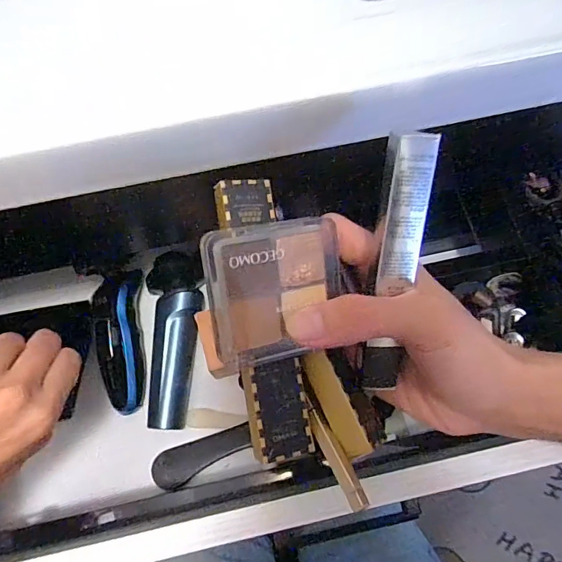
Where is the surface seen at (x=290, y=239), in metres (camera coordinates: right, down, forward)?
(0.004, -0.018, 0.198)

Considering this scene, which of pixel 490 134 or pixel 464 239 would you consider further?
pixel 464 239

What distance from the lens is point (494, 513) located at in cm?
86.9

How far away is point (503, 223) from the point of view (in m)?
0.48

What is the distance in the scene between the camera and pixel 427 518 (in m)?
0.87

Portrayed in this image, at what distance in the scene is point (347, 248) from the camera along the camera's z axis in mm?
227

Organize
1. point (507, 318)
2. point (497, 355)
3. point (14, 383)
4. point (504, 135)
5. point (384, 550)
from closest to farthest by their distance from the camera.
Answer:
point (497, 355) < point (14, 383) < point (507, 318) < point (504, 135) < point (384, 550)

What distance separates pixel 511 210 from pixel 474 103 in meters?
0.26

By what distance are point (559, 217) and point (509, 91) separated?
0.764 feet

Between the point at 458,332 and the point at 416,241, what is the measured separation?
0.04 m

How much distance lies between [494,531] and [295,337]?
2.980 feet

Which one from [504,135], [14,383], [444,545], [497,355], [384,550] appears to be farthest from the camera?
[444,545]

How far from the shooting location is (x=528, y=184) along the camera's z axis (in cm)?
45.4

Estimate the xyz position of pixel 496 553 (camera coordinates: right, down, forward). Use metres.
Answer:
(0.412, 0.523, 0.852)

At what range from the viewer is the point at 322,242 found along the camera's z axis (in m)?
0.21

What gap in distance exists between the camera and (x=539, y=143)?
440 mm

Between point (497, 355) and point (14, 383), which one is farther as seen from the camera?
point (14, 383)

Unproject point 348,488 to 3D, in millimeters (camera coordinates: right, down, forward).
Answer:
(30, 92, 196)

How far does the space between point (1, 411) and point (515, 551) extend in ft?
3.17

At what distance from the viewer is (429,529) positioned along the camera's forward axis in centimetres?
86.2

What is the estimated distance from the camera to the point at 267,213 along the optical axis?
0.731 feet

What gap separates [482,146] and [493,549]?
78.0 cm

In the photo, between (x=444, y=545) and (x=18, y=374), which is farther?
(x=444, y=545)
